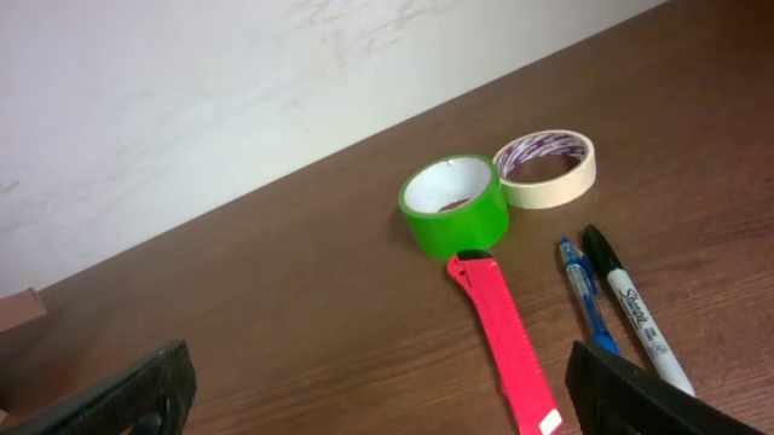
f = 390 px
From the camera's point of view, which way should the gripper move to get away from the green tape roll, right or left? Left.
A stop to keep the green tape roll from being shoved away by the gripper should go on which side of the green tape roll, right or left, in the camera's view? Right.
